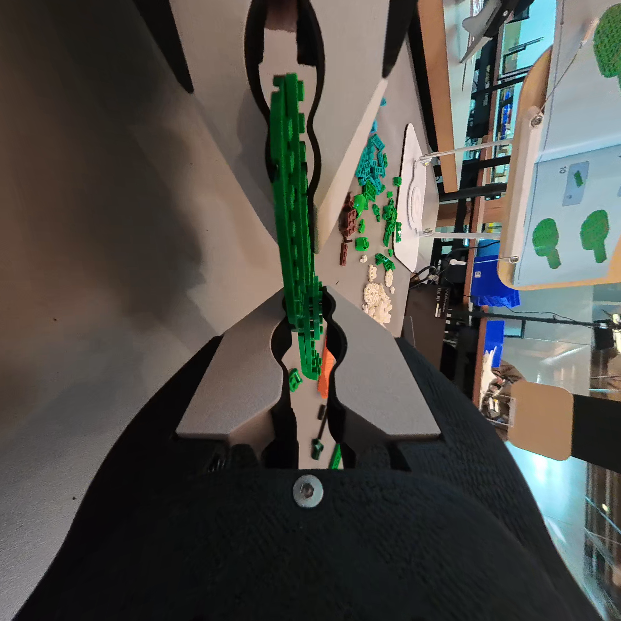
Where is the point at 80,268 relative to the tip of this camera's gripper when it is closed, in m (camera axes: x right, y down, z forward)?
(-0.091, -0.003, -0.050)

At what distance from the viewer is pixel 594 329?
1247mm

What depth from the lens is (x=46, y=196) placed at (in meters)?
0.094

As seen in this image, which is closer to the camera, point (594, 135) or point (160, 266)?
point (160, 266)

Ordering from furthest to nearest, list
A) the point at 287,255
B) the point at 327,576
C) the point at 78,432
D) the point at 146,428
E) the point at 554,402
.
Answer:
1. the point at 554,402
2. the point at 78,432
3. the point at 287,255
4. the point at 146,428
5. the point at 327,576

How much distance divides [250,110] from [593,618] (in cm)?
13.6

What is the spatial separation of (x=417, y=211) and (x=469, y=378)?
142.8 centimetres

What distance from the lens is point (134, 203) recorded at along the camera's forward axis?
0.384 ft

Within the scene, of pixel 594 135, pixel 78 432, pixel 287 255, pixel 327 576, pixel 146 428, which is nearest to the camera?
pixel 327 576

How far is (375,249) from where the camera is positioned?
0.364 meters

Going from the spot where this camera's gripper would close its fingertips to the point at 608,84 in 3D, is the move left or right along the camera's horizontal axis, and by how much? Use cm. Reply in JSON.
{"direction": "right", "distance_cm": 34.3}

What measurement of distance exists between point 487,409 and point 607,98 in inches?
62.89

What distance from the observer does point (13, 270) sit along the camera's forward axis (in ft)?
0.292

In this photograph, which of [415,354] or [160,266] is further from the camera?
[160,266]

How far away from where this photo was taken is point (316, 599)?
38mm

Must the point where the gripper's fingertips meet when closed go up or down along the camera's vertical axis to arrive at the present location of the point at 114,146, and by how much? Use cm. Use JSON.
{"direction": "up", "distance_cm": 5.5}

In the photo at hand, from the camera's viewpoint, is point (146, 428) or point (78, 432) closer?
point (146, 428)

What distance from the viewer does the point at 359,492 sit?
0.050m

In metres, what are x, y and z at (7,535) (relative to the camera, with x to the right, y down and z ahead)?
(-0.108, 0.080, 0.093)

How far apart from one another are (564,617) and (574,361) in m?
4.156

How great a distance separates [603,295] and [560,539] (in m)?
2.689

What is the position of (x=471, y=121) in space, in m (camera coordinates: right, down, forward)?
(1.187, -1.400, 1.926)

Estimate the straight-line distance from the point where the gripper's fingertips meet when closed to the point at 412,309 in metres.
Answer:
0.524

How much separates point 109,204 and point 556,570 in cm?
16.6

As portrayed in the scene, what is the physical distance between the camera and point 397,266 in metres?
0.456

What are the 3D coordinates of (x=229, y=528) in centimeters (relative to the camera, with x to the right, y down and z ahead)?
(-1.4, 3.8, 4.5)

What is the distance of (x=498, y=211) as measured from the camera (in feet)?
8.017
